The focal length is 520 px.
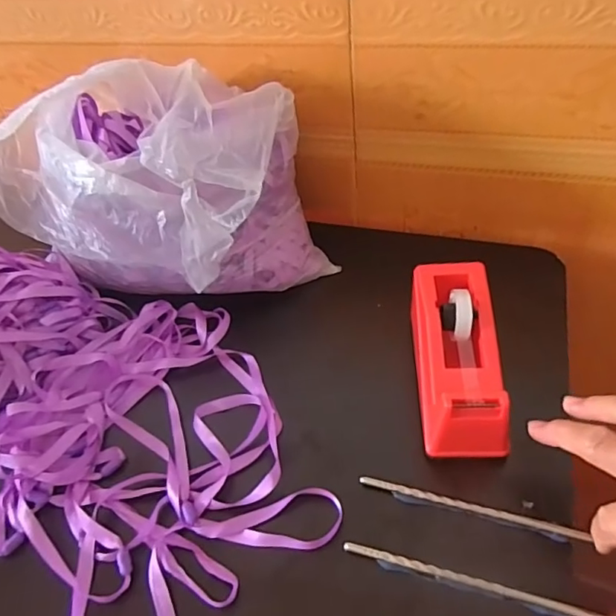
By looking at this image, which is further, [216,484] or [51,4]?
[51,4]

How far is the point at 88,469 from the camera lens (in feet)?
1.363

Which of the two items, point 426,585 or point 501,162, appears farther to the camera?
point 501,162

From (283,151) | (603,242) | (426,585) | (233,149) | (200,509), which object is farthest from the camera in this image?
(603,242)

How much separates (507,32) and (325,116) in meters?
0.185

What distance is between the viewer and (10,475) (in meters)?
0.407

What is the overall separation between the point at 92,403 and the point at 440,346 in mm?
296

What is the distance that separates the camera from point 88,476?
0.412 metres

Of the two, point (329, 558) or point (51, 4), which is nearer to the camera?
point (329, 558)

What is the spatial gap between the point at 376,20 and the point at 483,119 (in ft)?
0.440

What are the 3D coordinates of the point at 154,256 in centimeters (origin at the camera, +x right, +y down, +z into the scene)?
(-12.9, -4.3, 43.8)

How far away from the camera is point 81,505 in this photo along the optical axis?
0.395 metres

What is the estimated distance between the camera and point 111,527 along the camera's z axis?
1.288 feet

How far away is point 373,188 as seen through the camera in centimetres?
59.1

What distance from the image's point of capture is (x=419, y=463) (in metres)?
0.399

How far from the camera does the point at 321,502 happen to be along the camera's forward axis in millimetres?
379

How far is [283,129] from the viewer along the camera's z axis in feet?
1.633

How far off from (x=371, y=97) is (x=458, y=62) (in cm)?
8.6

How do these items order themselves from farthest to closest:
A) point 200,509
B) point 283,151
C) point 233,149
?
point 283,151
point 233,149
point 200,509

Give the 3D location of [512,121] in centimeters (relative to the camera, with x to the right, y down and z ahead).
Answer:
(19.2, -17.5, 49.0)

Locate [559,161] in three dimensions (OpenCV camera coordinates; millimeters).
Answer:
(245, -143, 508)

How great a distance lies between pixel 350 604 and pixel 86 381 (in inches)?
11.53

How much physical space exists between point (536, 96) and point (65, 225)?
1.420ft
